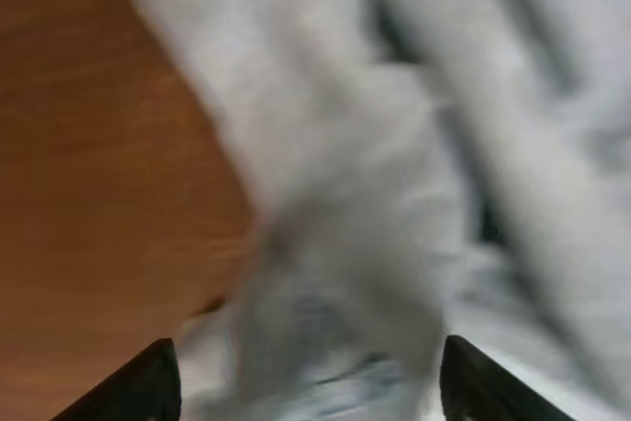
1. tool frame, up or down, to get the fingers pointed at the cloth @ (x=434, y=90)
up
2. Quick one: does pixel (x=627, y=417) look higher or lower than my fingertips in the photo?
lower
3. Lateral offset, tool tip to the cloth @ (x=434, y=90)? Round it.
3 cm to the right
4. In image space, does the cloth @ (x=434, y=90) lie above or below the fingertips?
above
